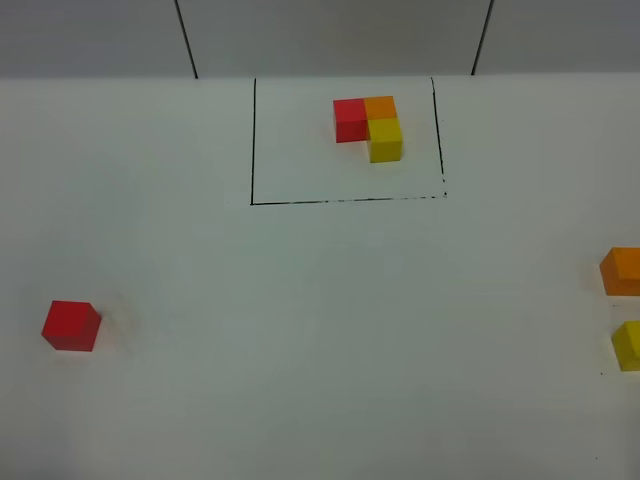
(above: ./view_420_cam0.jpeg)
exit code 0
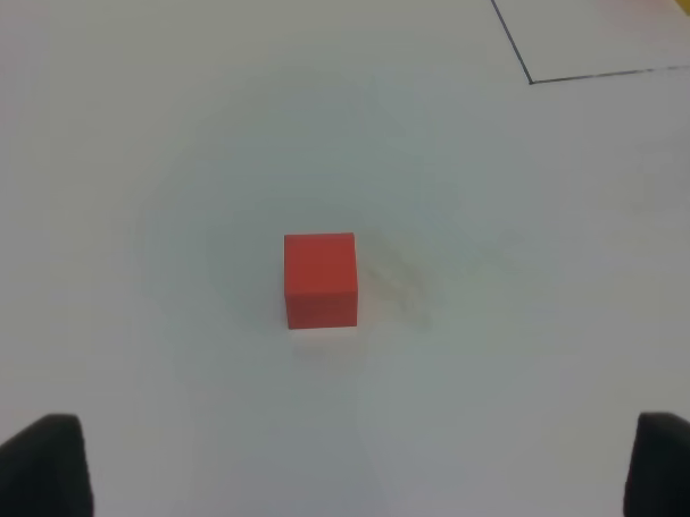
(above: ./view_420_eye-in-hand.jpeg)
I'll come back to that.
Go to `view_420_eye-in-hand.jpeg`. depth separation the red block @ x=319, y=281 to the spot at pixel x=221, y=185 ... 0.09 m
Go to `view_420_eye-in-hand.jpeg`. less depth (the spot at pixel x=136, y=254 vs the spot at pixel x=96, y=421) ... the spot at pixel x=96, y=421
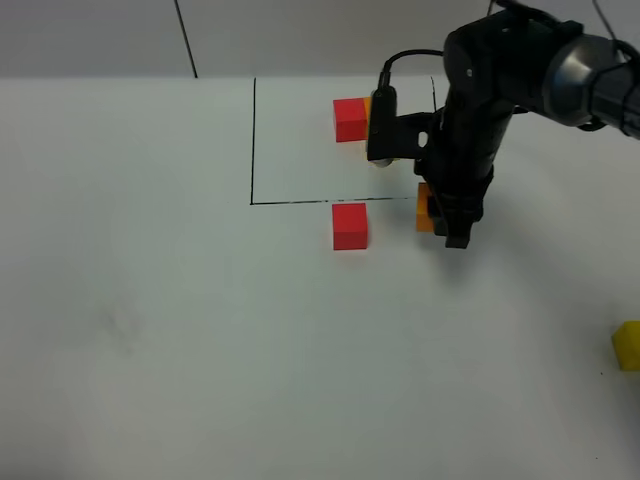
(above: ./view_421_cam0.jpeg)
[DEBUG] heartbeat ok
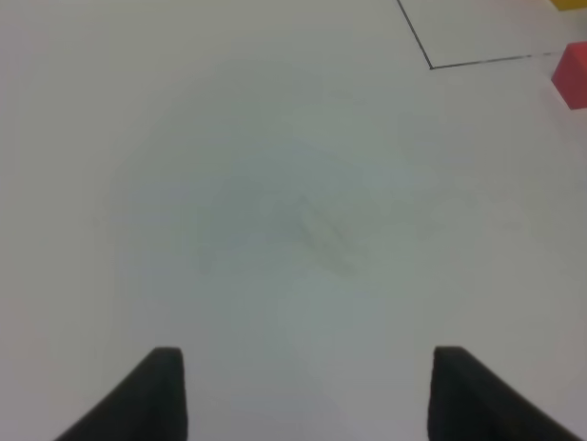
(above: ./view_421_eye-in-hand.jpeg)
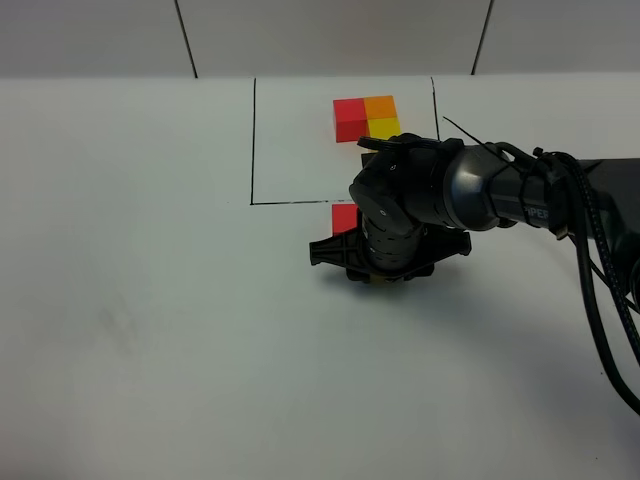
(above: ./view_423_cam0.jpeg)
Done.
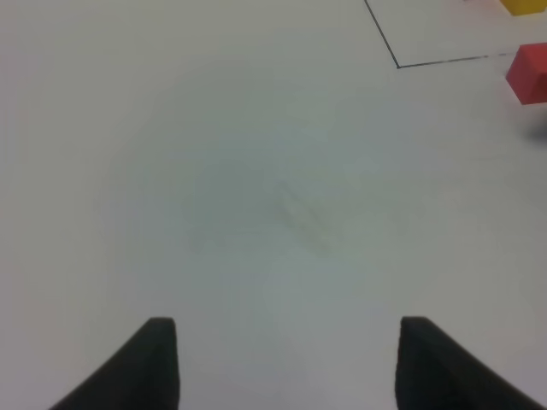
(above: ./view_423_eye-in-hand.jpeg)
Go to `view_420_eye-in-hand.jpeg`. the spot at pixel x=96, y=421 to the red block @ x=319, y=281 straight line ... 0.13 m
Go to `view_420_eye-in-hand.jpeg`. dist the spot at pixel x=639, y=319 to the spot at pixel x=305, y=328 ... 0.19 m
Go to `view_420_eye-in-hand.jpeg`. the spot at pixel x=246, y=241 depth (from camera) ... 0.43 m
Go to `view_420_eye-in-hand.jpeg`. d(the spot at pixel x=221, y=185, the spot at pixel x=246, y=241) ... 0.05 m
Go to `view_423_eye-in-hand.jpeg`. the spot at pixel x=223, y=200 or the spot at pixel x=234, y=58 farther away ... the spot at pixel x=234, y=58
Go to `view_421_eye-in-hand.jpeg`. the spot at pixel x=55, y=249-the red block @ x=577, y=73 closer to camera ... the spot at pixel x=55, y=249
